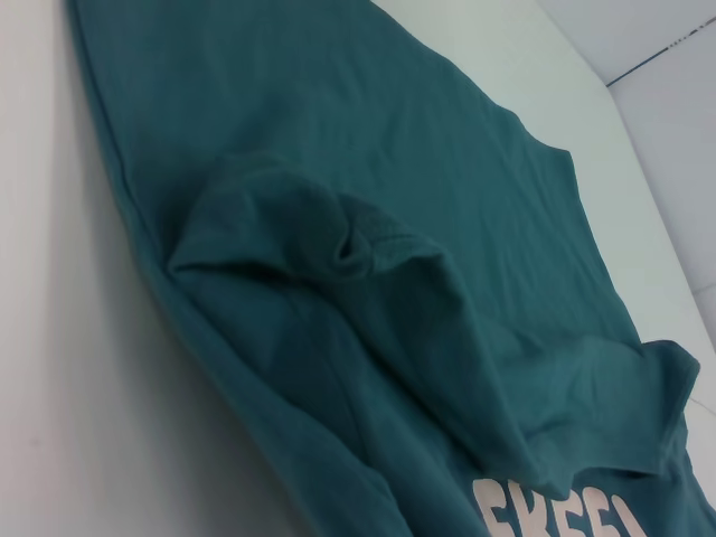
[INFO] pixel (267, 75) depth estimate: 333mm
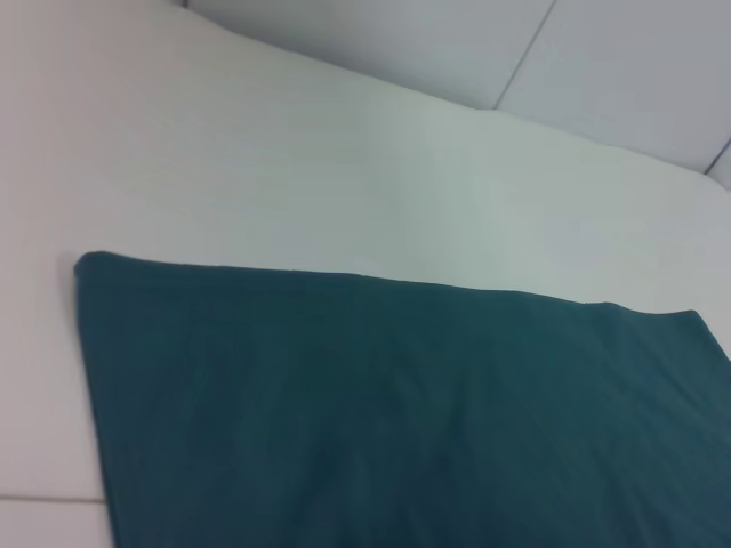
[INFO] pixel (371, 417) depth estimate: 381mm
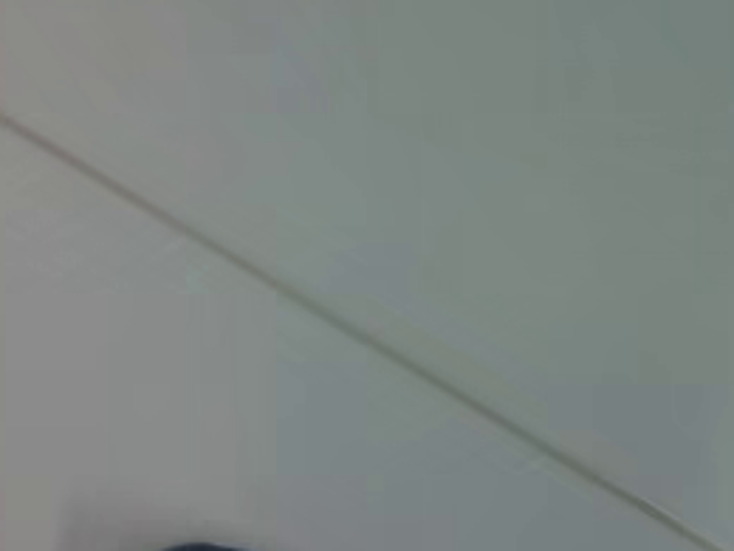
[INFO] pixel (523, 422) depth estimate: 339mm
